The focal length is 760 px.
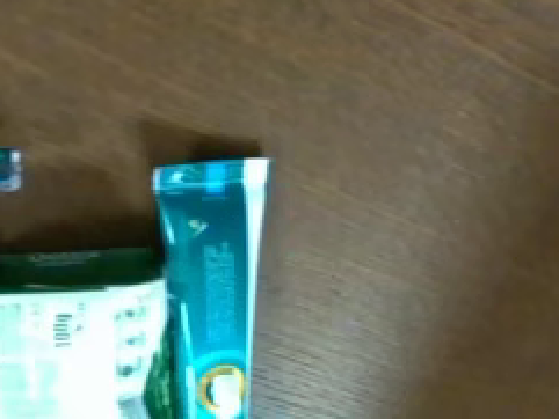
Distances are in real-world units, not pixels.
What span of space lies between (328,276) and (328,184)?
0.031m

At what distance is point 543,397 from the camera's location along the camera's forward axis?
276 mm

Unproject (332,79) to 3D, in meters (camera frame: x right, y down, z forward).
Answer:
(0.015, -0.038, 0.229)

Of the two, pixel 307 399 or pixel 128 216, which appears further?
pixel 307 399

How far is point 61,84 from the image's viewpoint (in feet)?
0.696

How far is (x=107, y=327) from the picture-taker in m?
0.206

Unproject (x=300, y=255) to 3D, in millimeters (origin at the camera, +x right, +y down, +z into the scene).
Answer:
(6, 15, 243)

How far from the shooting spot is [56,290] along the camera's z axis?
0.203m

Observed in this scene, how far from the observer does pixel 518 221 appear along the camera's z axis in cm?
25.4

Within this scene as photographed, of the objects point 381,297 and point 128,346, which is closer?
point 128,346

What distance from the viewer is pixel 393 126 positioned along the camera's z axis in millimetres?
236

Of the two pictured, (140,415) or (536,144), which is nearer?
(140,415)

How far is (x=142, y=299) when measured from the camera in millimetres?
211

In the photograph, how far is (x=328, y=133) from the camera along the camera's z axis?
9.18 inches

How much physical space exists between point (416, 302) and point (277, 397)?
5.5 cm

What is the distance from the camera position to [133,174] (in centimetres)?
22.4

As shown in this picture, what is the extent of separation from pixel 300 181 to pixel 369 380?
7.5cm

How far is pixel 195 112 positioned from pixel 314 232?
54mm

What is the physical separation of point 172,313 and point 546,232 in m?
0.122

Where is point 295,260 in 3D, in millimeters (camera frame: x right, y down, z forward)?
(4, 16, 243)

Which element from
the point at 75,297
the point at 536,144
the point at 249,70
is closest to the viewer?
the point at 75,297

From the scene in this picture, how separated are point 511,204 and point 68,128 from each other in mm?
140

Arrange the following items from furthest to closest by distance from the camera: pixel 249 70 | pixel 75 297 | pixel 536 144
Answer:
pixel 536 144 → pixel 249 70 → pixel 75 297
